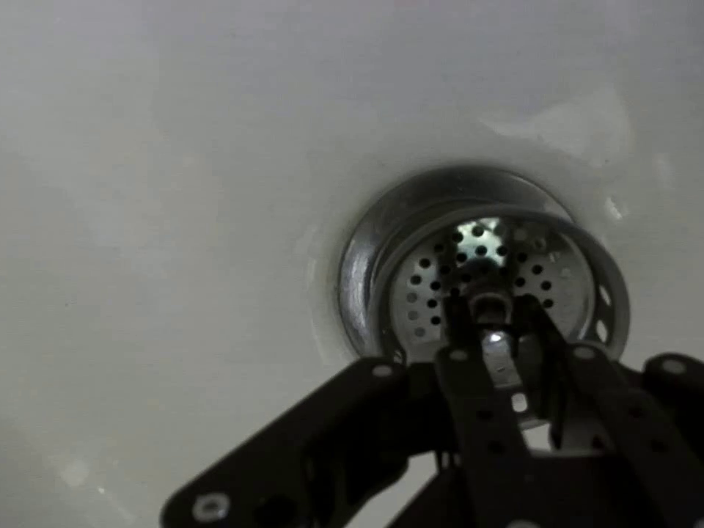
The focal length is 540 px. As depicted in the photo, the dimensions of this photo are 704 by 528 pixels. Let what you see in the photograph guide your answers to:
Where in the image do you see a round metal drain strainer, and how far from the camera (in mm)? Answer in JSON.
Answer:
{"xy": [480, 246], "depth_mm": 177}

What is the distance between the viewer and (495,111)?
21.2 centimetres

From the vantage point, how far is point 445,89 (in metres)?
0.21

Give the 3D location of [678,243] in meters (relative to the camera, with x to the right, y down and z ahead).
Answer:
(0.140, -0.009, 0.221)

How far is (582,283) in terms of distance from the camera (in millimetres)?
178

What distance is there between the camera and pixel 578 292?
0.589 ft

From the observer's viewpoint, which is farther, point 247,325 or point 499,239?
point 247,325

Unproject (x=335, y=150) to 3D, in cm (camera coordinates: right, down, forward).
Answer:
(-0.6, -4.6, 22.2)

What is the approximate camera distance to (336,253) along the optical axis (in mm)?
235

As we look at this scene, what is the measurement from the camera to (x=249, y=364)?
253mm

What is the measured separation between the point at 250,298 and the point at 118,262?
2.28 inches

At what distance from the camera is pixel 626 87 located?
20.4 centimetres

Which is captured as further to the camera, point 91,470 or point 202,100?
point 91,470

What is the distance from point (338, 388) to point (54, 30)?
0.19 meters

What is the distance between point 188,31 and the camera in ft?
0.69

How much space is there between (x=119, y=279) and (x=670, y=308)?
24.4 centimetres

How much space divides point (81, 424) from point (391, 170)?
0.19 m

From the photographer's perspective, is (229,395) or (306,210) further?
(229,395)

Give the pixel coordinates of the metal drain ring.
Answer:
[358, 272]
